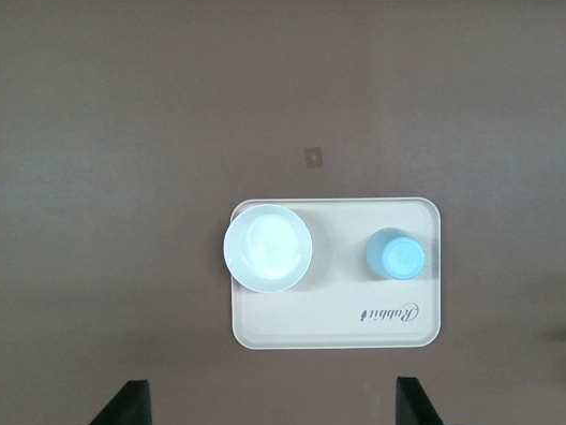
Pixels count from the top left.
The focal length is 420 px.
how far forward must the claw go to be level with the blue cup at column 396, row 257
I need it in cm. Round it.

Something like 37 cm.

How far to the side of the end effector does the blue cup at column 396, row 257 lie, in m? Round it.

Should be 0.13 m to the right.

